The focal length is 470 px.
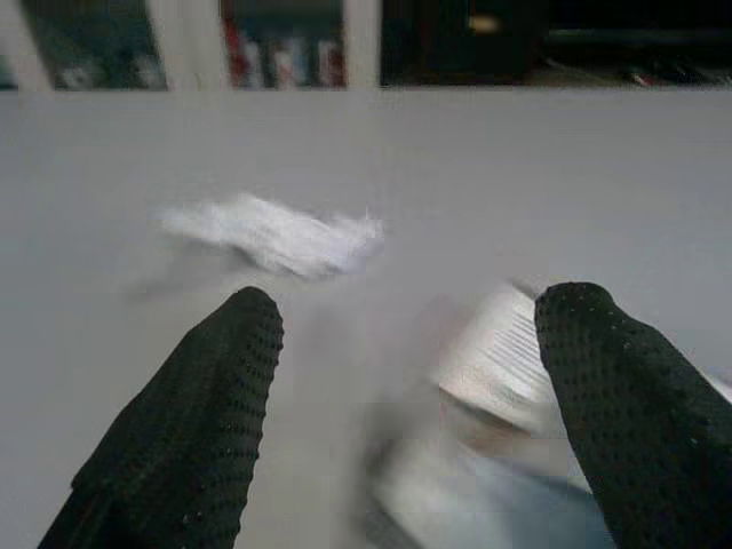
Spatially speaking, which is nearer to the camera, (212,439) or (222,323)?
(212,439)

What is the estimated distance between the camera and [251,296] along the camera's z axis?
9.5cm

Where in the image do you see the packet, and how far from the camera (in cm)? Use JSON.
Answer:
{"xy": [503, 360], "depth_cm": 16.0}

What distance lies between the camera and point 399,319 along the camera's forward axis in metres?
0.220

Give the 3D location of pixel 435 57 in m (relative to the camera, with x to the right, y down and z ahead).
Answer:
(0.132, -0.450, 0.947)

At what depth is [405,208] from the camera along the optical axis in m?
0.309

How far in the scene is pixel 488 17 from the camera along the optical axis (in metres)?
0.901

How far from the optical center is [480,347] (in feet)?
0.537

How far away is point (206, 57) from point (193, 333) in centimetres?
96.3

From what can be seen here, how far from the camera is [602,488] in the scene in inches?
2.98

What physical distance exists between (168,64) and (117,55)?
264mm

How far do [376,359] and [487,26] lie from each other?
3.008 ft

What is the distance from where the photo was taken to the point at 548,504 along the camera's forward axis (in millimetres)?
147

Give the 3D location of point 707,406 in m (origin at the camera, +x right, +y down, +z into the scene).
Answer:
(0.044, 0.017, 0.061)

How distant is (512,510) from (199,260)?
7.79 inches

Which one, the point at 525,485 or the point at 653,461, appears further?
the point at 525,485

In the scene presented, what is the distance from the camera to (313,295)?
23.5 centimetres

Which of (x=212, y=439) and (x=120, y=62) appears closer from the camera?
(x=212, y=439)
